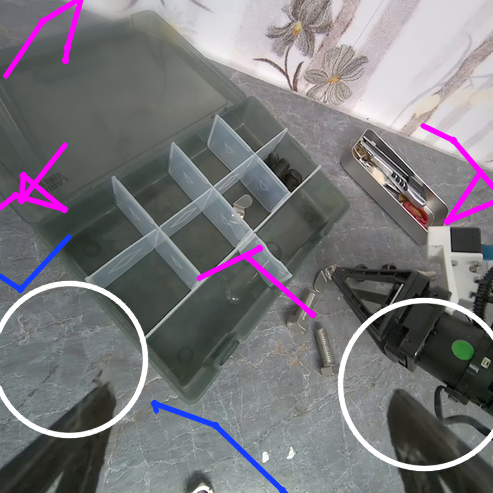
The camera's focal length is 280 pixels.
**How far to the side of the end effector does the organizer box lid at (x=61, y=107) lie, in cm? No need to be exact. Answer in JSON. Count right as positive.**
{"right_cm": -22}

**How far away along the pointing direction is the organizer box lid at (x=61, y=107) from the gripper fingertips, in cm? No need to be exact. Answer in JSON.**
{"estimate_cm": 30}

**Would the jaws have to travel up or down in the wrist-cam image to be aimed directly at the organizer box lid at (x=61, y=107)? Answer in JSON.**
{"estimate": "up"}

